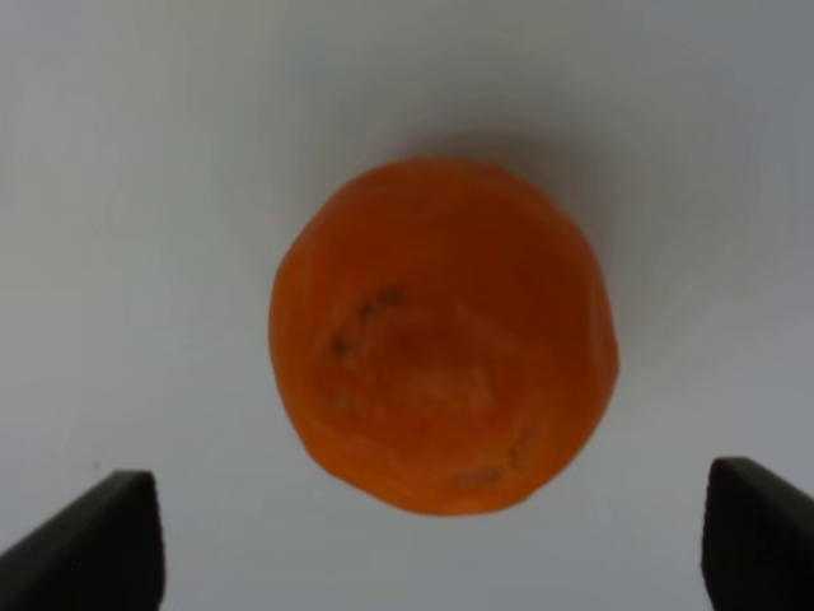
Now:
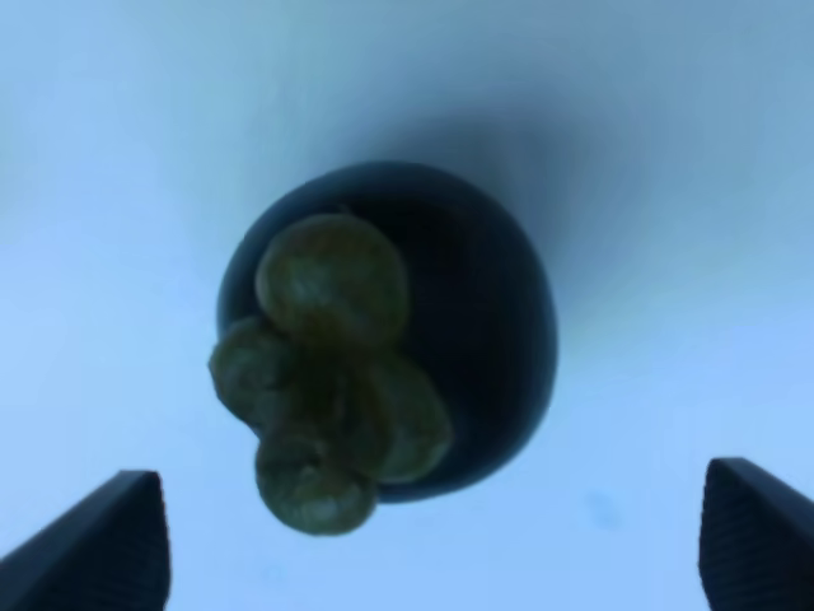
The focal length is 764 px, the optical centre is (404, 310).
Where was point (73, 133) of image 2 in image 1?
out of view
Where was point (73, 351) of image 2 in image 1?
out of view
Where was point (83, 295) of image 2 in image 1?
out of view
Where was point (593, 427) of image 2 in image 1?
out of view
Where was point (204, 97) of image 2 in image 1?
out of view
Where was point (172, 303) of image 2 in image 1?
out of view
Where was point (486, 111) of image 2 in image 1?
out of view
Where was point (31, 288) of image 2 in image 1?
out of view
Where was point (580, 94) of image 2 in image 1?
out of view
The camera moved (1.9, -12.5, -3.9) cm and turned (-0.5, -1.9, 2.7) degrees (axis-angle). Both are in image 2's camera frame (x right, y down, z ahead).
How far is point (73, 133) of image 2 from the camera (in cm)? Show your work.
In image 1: out of view, so can't triangulate
Depth ≈ 17.1 cm
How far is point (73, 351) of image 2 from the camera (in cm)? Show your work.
In image 1: out of view, so can't triangulate
Depth ≈ 19.3 cm
